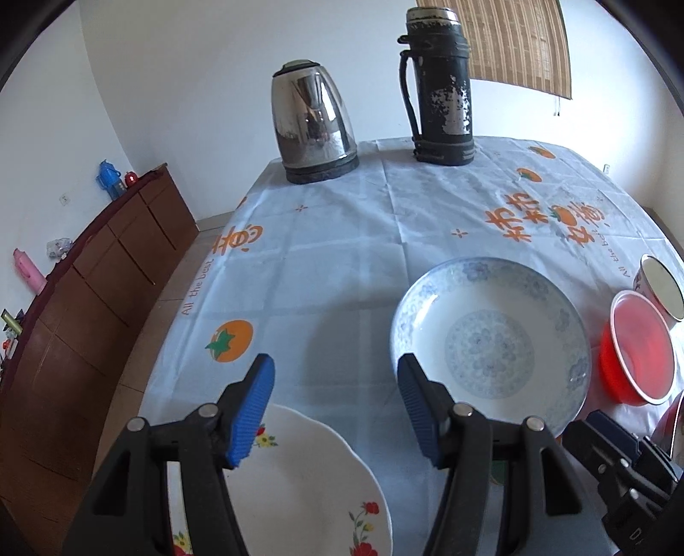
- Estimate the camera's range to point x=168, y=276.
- 185.9 centimeters.
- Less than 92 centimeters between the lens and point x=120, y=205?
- No.
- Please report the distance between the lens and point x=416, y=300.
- 21.5 centimeters.
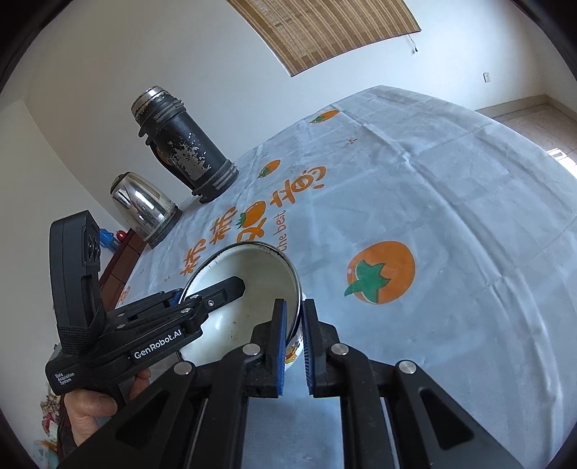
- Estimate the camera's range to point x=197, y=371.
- 6.8 centimeters.
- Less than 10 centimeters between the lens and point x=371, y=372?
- Yes.
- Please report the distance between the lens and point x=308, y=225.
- 23.6 centimeters.
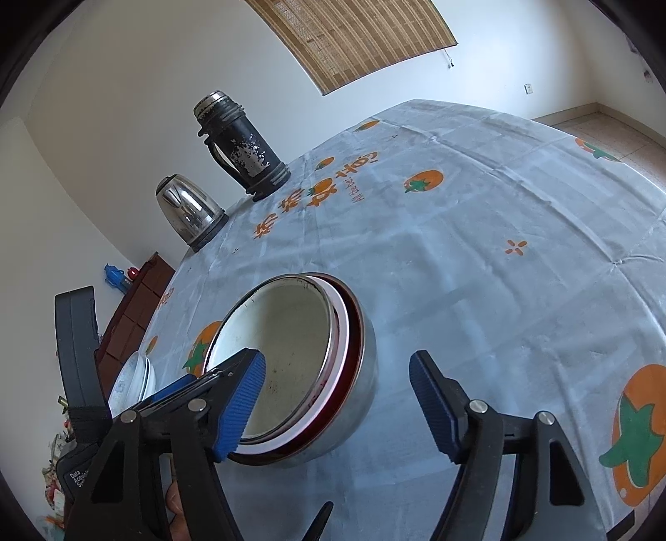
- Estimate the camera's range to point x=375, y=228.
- 27.8 centimeters.
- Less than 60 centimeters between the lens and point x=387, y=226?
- Yes.
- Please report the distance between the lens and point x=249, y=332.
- 17.9 centimeters.
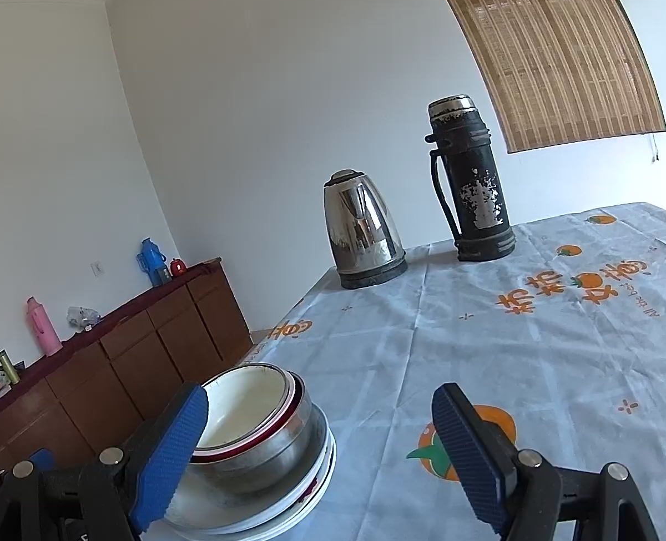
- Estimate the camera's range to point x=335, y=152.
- 200.2 centimeters.
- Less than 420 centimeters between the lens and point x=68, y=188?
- Yes.
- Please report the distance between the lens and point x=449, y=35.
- 151.5 centimeters.
